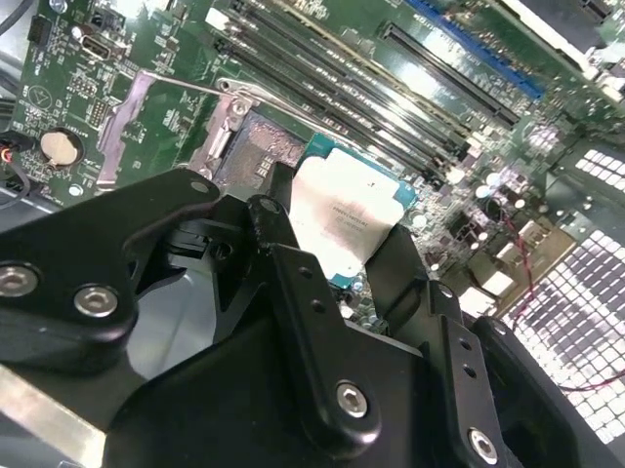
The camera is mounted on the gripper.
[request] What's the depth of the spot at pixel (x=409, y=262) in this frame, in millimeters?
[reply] Close to 131 mm.
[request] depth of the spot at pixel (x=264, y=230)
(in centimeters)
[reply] Roughly 9.8 cm from the viewpoint.
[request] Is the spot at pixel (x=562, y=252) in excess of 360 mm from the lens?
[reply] Nope.
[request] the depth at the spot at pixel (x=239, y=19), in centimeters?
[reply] Looks like 18.9 cm.
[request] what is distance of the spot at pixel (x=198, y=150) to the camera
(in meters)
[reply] 0.215 m from the camera.
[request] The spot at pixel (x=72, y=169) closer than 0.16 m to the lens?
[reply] Nope.
